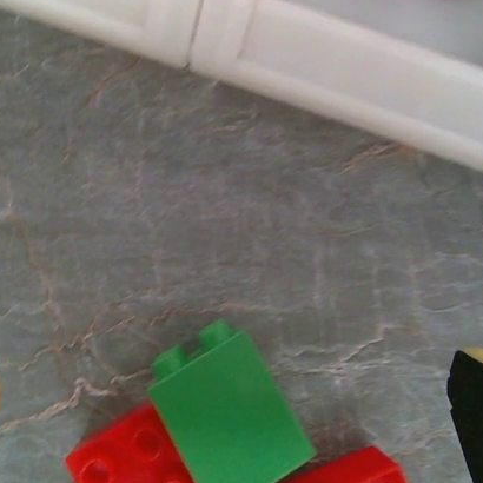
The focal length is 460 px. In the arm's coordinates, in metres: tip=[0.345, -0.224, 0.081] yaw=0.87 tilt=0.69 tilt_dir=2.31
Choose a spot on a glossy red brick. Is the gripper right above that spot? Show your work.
Glossy red brick: at (368, 467)
Spot straight below the gripper: (205, 358)
Error right in the picture ≈ 0.047 m
Error up in the picture ≈ -0.031 m
Picture right, in the arm's axes = (cos(yaw), sin(yaw)) = (cos(0.87), sin(0.87)) = (0.645, 0.764)
Picture up, in the arm's axes = (-sin(yaw), cos(yaw)) = (-0.764, 0.645)
Move = error right × picture right + error up × picture up = 0.047 × (0.645, 0.764) + (-0.031) × (-0.764, 0.645) = (0.054, 0.016) m
Target = tip + move = (0.345, -0.224) + (0.054, 0.016) = (0.399, -0.208) m
Distance to move = √(0.054² + 0.016²) = 0.056 m
Lined up (within 0.02 m)? 0.056 ≥ 0.02, so no
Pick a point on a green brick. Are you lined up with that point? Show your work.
Green brick: at (235, 429)
Spot straight below the gripper: (205, 358)
Error right in the picture ≈ 0.008 m
Error up in the picture ≈ -0.018 m
Picture right, in the arm's axes = (cos(yaw), sin(yaw)) = (cos(0.87), sin(0.87)) = (0.645, 0.764)
Picture up, in the arm's axes = (-sin(yaw), cos(yaw)) = (-0.764, 0.645)
Move = error right × picture right + error up × picture up = 0.008 × (0.645, 0.764) + (-0.018) × (-0.764, 0.645) = (0.019, -0.005) m
Target = tip + move = (0.345, -0.224) + (0.019, -0.005) = (0.364, -0.229) m
Distance to move = √(0.019² + (-0.005)²) = 0.01965 m
Lined up (within 0.02 m)? 0.01965 < 0.02, so yes
